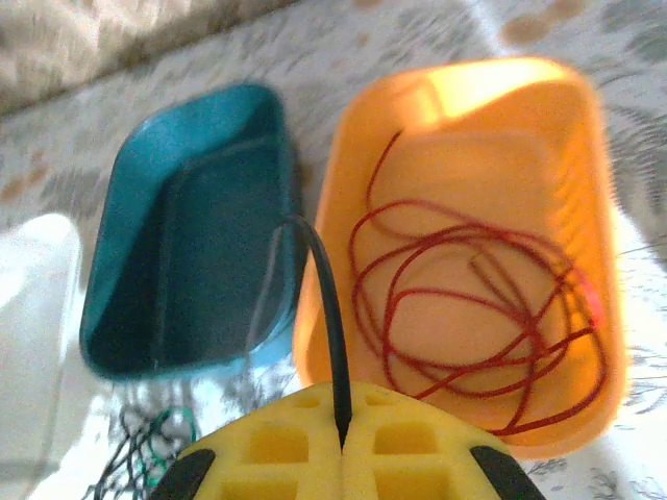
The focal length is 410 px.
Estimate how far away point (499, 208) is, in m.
0.292
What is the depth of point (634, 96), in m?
0.301
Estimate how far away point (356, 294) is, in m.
0.295
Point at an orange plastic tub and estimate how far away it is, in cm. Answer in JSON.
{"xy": [501, 141], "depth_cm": 31.6}
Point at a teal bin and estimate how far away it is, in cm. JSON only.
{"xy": [204, 181], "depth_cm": 39.9}
